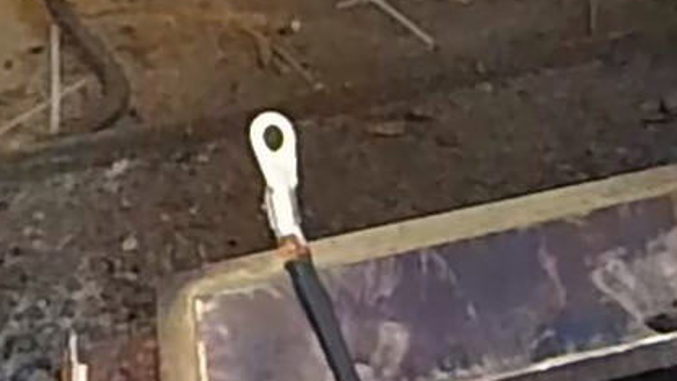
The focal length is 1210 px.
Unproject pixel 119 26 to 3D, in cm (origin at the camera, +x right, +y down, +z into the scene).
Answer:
(-18.4, -14.0, 108.0)

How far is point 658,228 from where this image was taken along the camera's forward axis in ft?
2.361

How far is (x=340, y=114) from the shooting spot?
956 millimetres

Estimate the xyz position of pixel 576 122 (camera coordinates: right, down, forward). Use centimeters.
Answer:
(18.0, -5.1, 90.4)

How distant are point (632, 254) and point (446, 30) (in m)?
0.372

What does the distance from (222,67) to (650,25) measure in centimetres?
35.7

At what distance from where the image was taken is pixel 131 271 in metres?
0.876

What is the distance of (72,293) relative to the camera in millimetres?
871

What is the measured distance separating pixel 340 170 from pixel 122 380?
266 millimetres

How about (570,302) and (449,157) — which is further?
(449,157)

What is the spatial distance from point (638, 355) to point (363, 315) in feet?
0.526

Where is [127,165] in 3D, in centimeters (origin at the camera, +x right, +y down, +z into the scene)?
(-15.6, -1.9, 94.9)

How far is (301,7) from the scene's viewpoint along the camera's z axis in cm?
107.0

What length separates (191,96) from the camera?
39.89 inches

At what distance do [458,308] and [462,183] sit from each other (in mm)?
188

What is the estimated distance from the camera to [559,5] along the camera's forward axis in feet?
3.383

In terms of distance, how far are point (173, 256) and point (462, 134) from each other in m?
0.227

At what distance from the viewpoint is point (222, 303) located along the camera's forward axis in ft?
2.414

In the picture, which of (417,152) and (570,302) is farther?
(417,152)

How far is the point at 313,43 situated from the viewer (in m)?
1.030
